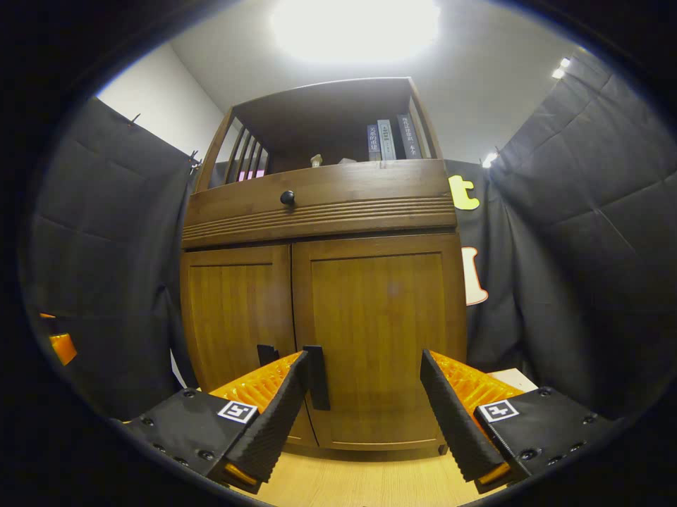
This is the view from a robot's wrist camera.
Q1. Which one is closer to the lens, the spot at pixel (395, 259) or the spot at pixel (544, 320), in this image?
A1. The spot at pixel (395, 259).

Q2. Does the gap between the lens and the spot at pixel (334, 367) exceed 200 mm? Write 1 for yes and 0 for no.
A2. 1

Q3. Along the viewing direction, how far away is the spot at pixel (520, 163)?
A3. 764 mm.

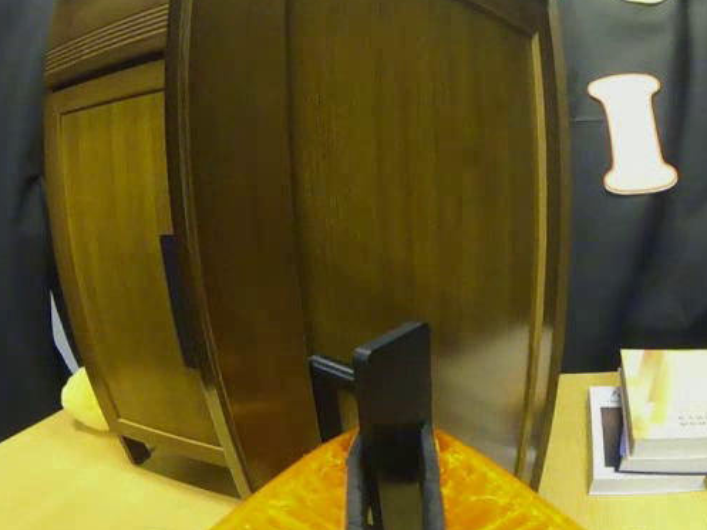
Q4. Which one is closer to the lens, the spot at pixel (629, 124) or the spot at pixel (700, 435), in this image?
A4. The spot at pixel (700, 435).

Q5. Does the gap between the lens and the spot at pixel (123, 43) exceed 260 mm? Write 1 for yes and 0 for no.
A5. 1

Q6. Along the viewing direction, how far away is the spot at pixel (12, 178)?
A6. 875 mm.

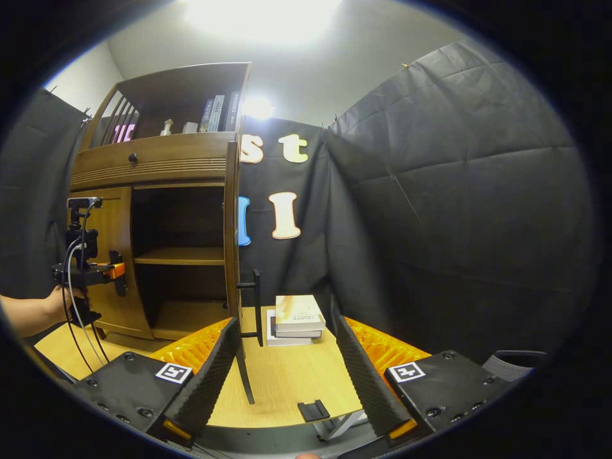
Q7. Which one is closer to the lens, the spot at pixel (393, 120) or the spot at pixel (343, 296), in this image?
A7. The spot at pixel (393, 120).

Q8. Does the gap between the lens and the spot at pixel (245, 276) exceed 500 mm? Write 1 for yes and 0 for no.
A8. 1

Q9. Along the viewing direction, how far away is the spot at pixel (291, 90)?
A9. 1353 mm.

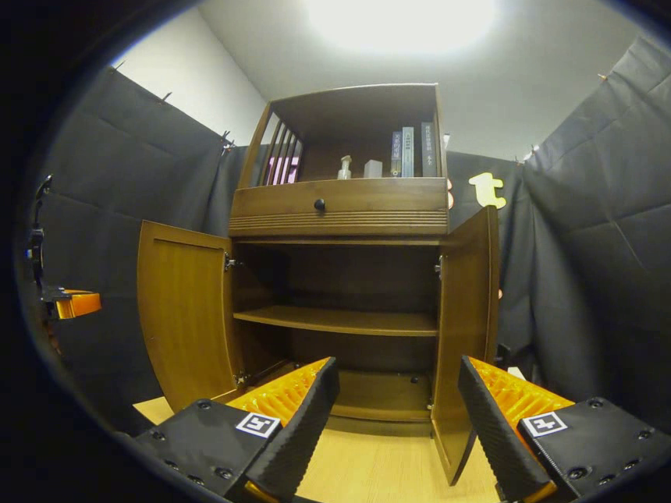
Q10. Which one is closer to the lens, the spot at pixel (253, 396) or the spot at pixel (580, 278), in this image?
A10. The spot at pixel (253, 396).

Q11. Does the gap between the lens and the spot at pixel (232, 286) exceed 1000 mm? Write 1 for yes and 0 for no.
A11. 0

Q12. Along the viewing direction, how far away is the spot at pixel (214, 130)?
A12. 1354 mm.

